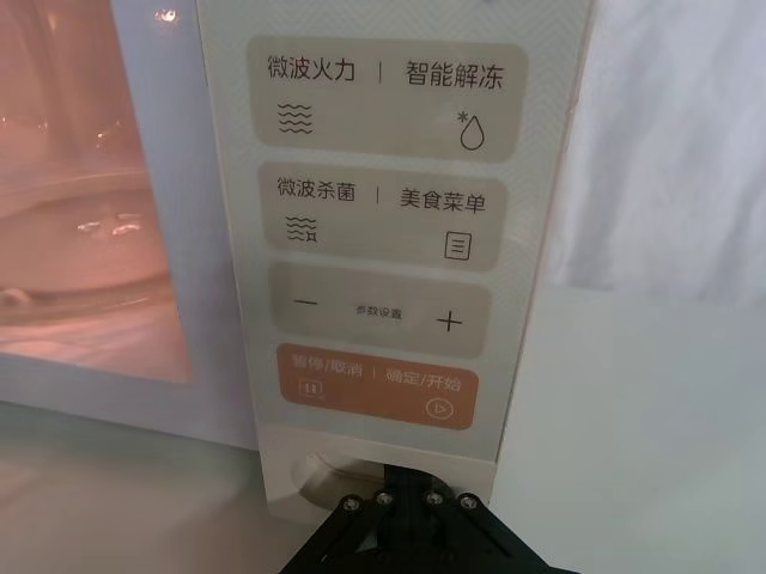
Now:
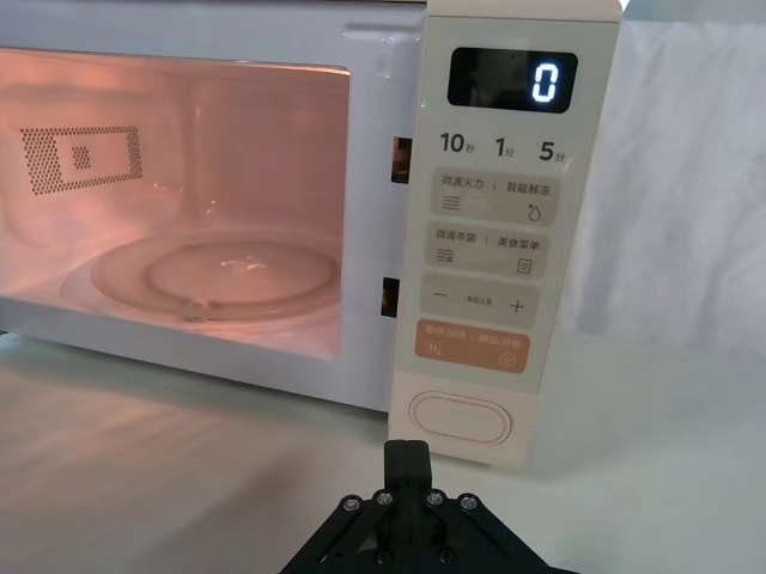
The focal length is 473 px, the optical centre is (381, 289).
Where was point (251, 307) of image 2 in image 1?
[93, 297]
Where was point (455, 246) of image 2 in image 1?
[318, 212]
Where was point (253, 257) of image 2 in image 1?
[129, 214]
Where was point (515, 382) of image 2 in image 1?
[457, 442]
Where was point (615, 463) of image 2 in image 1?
[622, 507]
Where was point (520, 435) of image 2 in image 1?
hidden
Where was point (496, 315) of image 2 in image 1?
[412, 336]
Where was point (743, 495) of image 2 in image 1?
out of view
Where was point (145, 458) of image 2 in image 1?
out of view
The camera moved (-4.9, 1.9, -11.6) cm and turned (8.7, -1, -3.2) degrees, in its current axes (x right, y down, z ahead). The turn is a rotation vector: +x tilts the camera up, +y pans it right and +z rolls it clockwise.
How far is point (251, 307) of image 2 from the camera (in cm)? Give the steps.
In image 1: (93, 297)
Lens distortion: small
Corrected for the turn = (93, 297) rotated by (-8.7, 1, 3.2) degrees = (99, 353)
Shift in x = 99 - 251 = -152 px
Pixels from centre = 99 - 381 = -282 px
Depth = (focal length · move right - pixels from centre · move ahead) / shift = (473 · (-4.9) - (-282) · (-11.6)) / (-152) = (-2317.7 - 3271.2) / (-152) = -5588.9 / (-152) = 36.8 cm
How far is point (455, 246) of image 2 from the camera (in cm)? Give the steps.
In image 1: (318, 212)
Lens distortion: small
Corrected for the turn = (318, 212) rotated by (-8.7, 1, 3.2) degrees = (330, 281)
Shift in x = 330 - 455 = -125 px
Pixels from centre = 330 - 381 = -51 px
Depth = (focal length · move right - pixels from centre · move ahead) / shift = (473 · (-4.9) - (-51) · (-11.6)) / (-125) = (-2317.7 - 591.6) / (-125) = -2909.3 / (-125) = 23.3 cm
